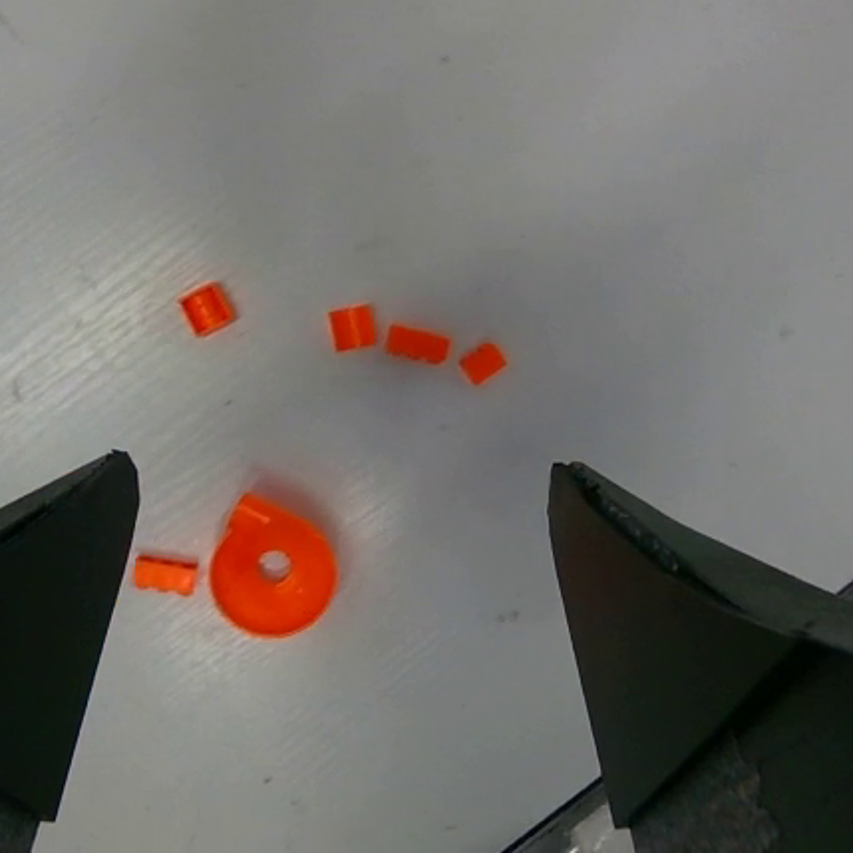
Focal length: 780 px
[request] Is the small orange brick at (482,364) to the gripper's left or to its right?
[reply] Right
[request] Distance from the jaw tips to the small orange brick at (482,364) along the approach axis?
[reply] 4.7 in
